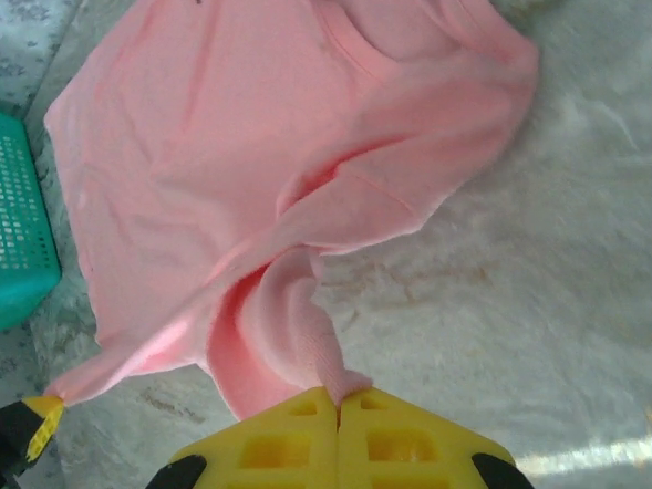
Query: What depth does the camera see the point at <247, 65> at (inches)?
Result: 14.0 in.
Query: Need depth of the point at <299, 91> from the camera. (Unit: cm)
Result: 32.1 cm.
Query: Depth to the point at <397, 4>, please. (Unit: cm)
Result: 26.7 cm.
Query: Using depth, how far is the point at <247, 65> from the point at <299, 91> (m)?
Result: 0.066 m.
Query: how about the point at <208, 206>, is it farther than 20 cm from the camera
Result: Yes.
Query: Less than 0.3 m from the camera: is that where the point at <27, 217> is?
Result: No.
